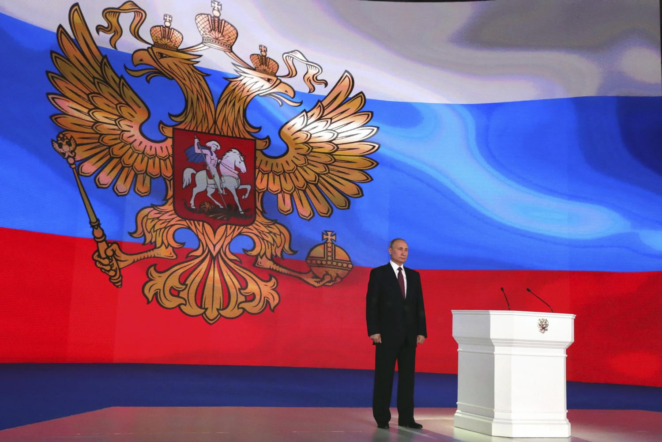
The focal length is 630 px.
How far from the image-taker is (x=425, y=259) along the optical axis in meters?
9.45

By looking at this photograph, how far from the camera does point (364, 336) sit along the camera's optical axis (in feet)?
30.5

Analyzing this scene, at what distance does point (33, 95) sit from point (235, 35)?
2955 mm

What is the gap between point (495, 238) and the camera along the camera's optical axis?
938 cm

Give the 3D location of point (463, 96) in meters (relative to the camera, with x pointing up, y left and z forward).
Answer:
(1.95, -2.07, 9.89)

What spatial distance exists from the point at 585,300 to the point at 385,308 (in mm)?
5700

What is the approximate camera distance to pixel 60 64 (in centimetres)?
803

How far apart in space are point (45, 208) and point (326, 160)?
3.93 meters

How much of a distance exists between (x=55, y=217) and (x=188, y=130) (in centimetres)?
211

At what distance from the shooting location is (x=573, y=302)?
29.2ft

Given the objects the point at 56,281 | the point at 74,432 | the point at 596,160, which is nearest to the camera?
the point at 74,432

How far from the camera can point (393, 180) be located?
958cm

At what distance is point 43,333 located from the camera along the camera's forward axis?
7582 millimetres

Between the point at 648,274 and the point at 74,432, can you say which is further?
the point at 648,274

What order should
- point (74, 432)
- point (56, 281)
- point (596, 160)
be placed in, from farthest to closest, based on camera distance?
point (596, 160), point (56, 281), point (74, 432)

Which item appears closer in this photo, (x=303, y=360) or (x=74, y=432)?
(x=74, y=432)

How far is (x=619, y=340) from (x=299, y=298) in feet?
14.5

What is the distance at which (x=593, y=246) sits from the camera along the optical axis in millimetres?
8930

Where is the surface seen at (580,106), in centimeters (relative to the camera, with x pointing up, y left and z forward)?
(169, -370, 938)

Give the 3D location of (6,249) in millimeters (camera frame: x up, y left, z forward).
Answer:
(-335, 3789, 7387)

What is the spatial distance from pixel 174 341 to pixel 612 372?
5.90 m

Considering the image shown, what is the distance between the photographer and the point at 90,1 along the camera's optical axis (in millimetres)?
8383
